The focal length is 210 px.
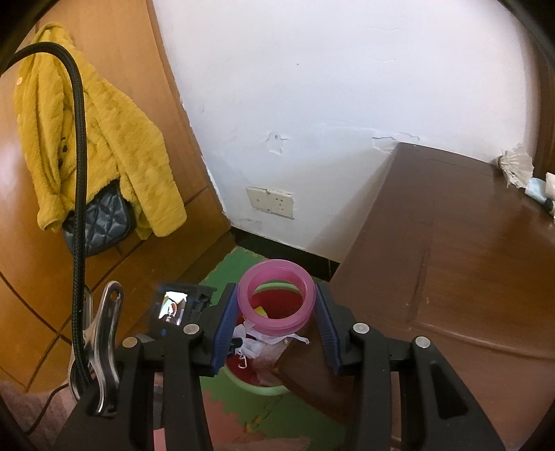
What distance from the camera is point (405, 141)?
30.7cm

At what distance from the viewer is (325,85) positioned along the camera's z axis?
1.072 feet

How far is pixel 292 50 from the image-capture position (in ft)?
0.991

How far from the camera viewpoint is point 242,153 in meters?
0.586

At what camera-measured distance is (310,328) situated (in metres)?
0.124

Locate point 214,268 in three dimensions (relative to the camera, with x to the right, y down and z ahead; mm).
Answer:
(-271, 159, 911)

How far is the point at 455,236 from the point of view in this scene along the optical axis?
0.143m

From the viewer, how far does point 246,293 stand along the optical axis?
11.5 centimetres

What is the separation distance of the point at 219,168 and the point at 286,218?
11.46 inches

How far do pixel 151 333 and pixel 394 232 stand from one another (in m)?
0.304

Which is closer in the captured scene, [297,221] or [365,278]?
[365,278]

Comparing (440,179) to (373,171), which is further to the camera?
(373,171)

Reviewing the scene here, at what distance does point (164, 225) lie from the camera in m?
0.504

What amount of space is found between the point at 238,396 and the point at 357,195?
0.635m

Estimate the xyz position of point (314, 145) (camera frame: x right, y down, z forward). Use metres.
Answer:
(0.083, -0.189, 0.434)

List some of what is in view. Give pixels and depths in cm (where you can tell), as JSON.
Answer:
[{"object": "dark brown cabinet", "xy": [451, 260], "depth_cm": 12.8}, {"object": "bin", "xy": [256, 388], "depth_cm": 29.9}, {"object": "quilted bag", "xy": [101, 222], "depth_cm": 39.2}, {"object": "pink plastic ring", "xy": [250, 305]}, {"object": "yellow jacket", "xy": [126, 138], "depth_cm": 37.8}]

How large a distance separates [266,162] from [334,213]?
8.84 inches

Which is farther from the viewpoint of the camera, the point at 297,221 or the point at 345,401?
the point at 297,221
